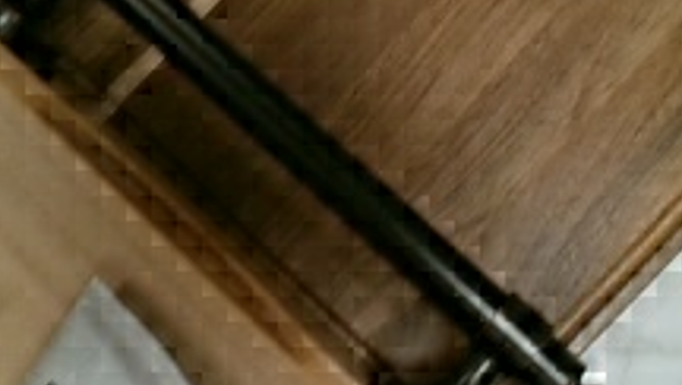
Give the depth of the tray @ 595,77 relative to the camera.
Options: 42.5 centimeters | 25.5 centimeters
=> 42.5 centimeters
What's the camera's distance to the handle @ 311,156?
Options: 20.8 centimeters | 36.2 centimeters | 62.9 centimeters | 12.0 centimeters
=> 36.2 centimeters
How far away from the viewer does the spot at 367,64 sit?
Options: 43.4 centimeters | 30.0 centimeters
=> 43.4 centimeters
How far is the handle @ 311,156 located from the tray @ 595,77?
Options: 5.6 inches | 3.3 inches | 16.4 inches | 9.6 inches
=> 5.6 inches
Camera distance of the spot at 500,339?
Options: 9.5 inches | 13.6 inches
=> 13.6 inches
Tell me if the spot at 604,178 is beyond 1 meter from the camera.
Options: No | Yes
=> No
